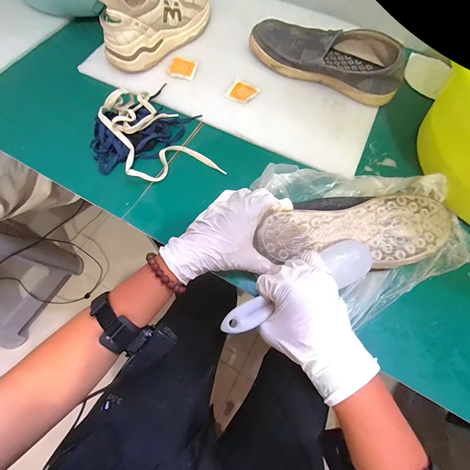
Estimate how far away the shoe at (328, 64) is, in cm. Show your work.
Edge pixels: (254, 25), (403, 79)
Real size across the line of sight ≈ 27.3 cm
Size in pixels = √((403 - 254)² + (79 - 25)²) = 158 px
Focal length ≈ 270 px
Depth = focal length · real size / size in pixels = 270 · 27.3 / 158 = 46.7 cm
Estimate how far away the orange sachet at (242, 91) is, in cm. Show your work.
Edge pixels: (230, 87), (253, 98)
Real size across the line of sight ≈ 4.5 cm
Size in pixels = √((253 - 230)² + (98 - 87)²) = 25 px
Depth = focal length · real size / size in pixels = 270 · 4.5 / 25 = 48.6 cm
